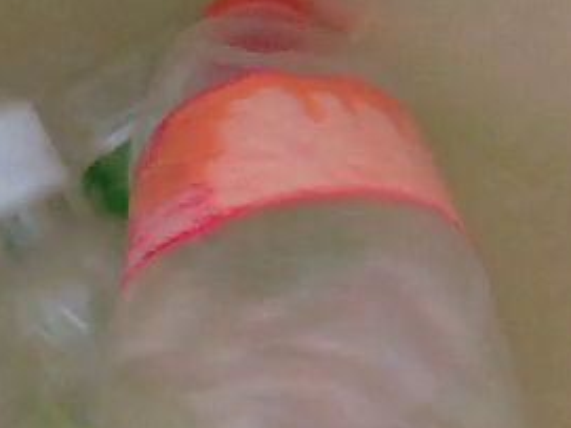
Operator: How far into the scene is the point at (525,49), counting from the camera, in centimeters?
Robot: It's 15.7 cm away.
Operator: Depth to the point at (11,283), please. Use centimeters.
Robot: About 20.6 cm from the camera.
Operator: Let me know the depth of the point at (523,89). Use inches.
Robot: Close to 6.5 in.
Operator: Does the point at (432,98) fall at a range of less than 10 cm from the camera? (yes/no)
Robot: no
